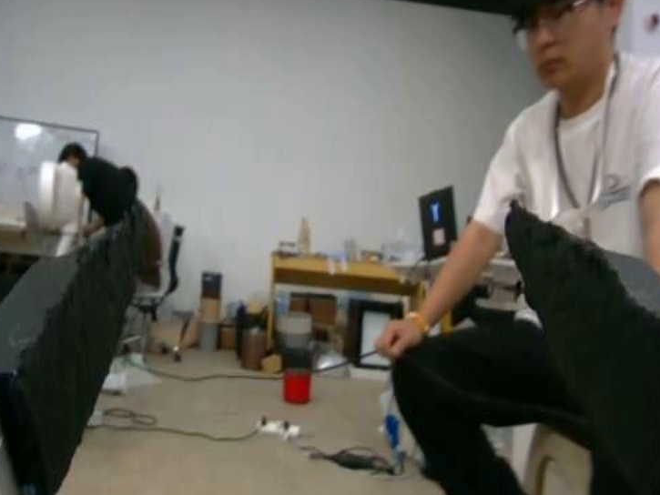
Along the viewing direction, how far away is point (322, 257)? 13.3 ft
What distance is point (575, 45) from the camera at? 3.2 ft
how far is it point (171, 307) to point (357, 328) 6.3 ft
